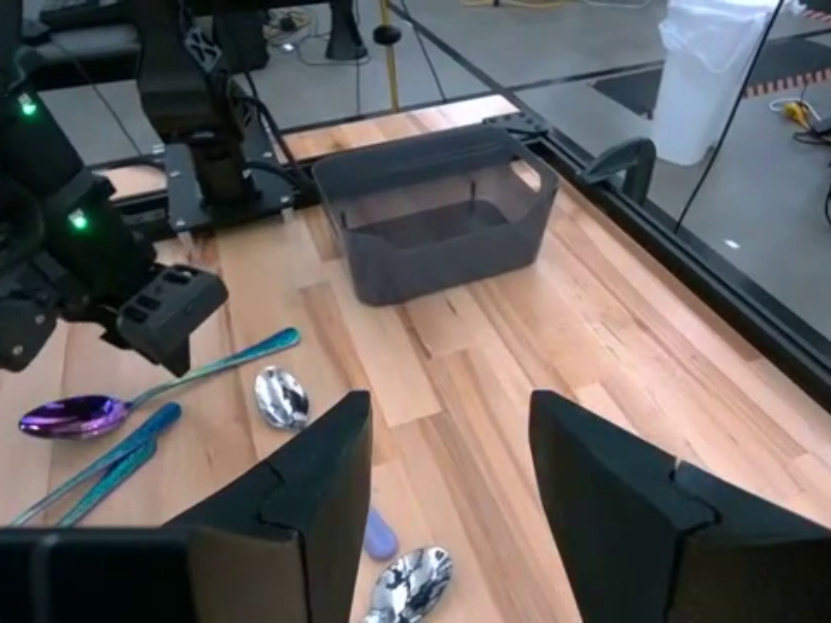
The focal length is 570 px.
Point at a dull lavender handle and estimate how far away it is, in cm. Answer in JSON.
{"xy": [381, 544], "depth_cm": 33.4}
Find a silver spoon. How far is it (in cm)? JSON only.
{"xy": [416, 578], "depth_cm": 30.6}
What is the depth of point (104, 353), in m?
0.47
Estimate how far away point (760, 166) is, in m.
2.23
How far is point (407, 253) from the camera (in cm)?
46.0
